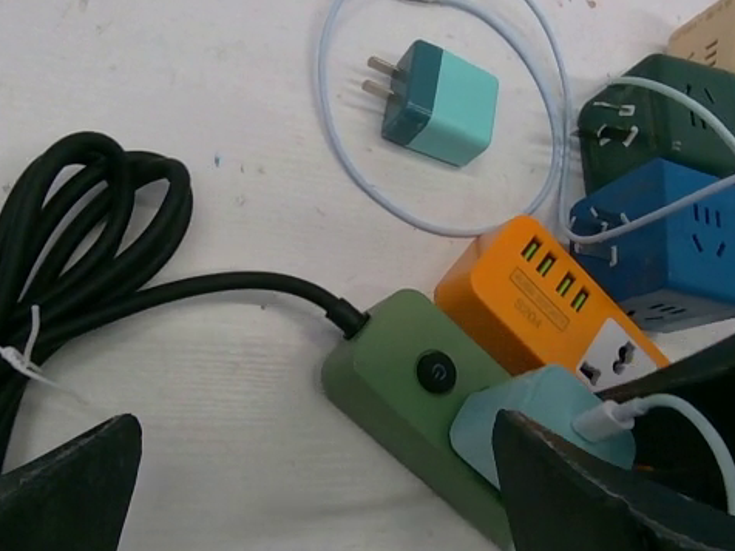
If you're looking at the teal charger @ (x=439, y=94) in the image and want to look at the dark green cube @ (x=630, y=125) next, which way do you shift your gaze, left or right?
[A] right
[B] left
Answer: [A] right
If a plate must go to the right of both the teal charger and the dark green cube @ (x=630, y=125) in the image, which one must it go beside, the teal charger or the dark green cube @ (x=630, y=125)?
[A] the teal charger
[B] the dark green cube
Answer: [B] the dark green cube
